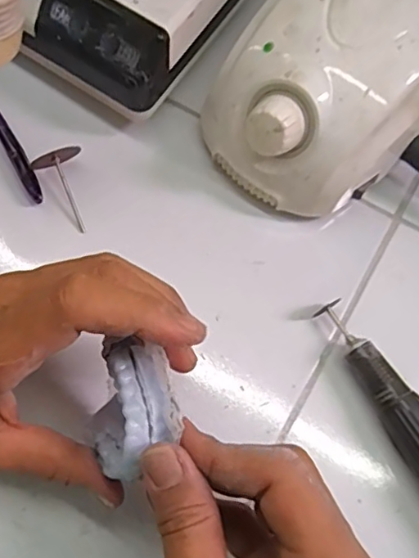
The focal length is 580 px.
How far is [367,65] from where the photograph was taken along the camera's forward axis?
11.85 inches

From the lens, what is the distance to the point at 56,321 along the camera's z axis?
20.4 cm

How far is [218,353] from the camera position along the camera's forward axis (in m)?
0.321

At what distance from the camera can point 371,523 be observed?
0.303m

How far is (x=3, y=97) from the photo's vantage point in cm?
35.7

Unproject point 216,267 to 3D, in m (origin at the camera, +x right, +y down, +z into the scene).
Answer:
(0.003, -0.006, 0.339)

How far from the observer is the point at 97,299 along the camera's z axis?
0.206 m

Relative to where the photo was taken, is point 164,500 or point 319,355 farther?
point 319,355

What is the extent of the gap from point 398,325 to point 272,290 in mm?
73

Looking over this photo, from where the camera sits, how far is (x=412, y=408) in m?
0.301

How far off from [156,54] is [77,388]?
18.1 cm

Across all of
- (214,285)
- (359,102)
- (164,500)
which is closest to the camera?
(164,500)

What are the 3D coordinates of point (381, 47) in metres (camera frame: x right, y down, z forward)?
(0.082, -0.112, 0.301)

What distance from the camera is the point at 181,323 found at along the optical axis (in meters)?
0.221

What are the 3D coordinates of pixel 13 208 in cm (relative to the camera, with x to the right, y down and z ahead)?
(-11.6, -4.2, 33.6)

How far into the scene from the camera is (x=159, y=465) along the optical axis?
22.2 centimetres

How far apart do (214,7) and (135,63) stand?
6.3 cm

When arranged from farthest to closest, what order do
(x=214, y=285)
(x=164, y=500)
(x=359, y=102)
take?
(x=214, y=285) > (x=359, y=102) > (x=164, y=500)

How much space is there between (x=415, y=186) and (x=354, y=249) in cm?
5.7

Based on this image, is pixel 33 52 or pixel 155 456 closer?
pixel 155 456

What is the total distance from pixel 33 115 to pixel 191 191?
10.9cm

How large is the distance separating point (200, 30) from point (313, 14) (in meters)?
0.068

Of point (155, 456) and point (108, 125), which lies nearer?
point (155, 456)
